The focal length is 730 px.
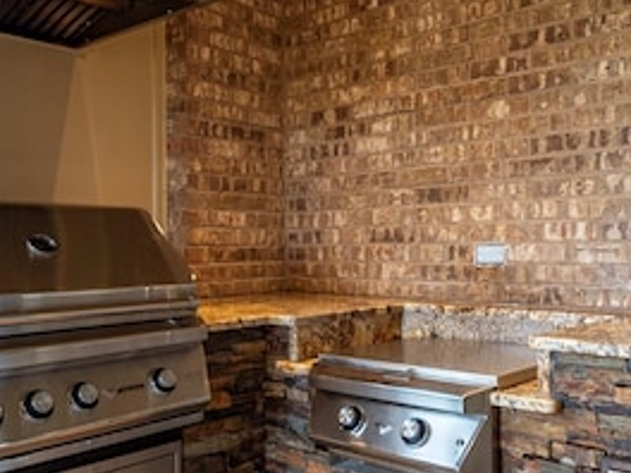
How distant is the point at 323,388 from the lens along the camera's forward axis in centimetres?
228

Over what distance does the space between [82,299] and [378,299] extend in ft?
4.81

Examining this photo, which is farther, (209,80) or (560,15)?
(209,80)

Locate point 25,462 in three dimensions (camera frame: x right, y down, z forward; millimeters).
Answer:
(-711, 552, 1735)

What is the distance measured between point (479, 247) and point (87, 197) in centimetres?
152

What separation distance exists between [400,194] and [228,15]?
3.67 feet

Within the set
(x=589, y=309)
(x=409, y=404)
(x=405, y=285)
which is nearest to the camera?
(x=409, y=404)

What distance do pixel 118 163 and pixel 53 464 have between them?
129cm

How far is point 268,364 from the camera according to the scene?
2.50 metres

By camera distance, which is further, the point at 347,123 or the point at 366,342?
the point at 347,123

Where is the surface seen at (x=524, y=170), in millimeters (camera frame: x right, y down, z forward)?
(776, -245, 2769)

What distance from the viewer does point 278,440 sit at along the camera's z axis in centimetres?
248

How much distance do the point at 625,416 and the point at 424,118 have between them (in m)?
1.58

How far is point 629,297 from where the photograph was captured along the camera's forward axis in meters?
2.53

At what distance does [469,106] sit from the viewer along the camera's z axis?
291cm

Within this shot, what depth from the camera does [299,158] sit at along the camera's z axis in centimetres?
345

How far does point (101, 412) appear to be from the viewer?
1.88m

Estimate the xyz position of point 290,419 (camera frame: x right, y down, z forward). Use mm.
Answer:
(-89, 619, 2453)

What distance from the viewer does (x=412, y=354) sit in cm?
237

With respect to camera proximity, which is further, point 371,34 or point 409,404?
point 371,34

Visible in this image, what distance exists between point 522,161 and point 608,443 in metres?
1.24

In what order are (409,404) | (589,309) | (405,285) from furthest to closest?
(405,285)
(589,309)
(409,404)

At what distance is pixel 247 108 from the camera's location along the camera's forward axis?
3.35m
